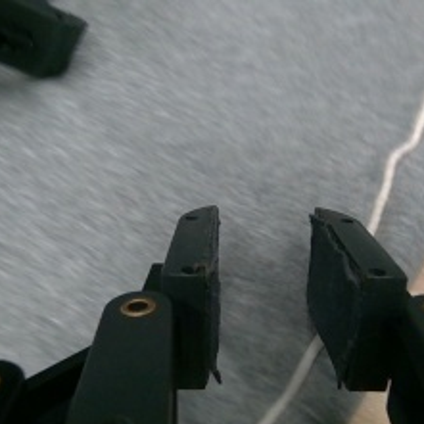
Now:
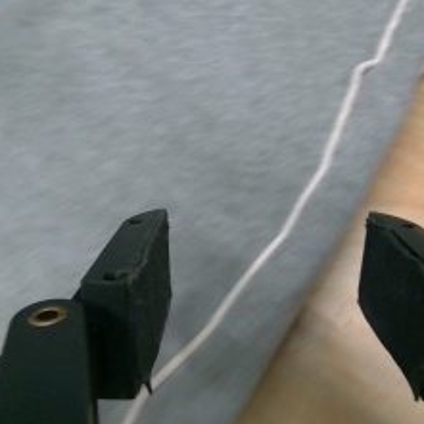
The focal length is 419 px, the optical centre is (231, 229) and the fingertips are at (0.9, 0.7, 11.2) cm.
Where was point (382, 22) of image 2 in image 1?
[420, 90]
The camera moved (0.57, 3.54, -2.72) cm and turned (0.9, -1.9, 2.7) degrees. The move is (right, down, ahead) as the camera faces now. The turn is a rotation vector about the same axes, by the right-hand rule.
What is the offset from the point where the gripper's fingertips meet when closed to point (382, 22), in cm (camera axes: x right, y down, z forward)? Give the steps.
Match in image 1: (420, 90)
Lens distortion: small
Corrected for the turn = (420, 90) rotated by (-0.9, 1.9, -2.7) degrees = (429, 86)
Disparity in y = 86 − 22 = 64 px
Pixels from centre = 86 − 229 = -143 px
Depth = (focal length × move down − pixels from centre × move ahead) ÷ disparity = (419 × 3.54 − (-143) × (-2.72)) ÷ 64 = (1483.26 − 388.96) ÷ 64 = 1094.3 ÷ 64 = 17.1 cm
Right of the camera = (x − centre x) × depth ÷ focal length = (382 − 231) × 17.1 ÷ 419 = 6.2 cm
Down from the camera = (y − centre y) × depth ÷ focal length = (22 − 229) × 17.1 ÷ 419 = -8.4 cm
Offset = (right, down, depth) − fingertips = (6.2, -8.4, 17.1) − (0.9, 0.7, 11.2) = (5.3, -9.1, 5.9) cm
If I closed now, would that point be between the fingertips? no
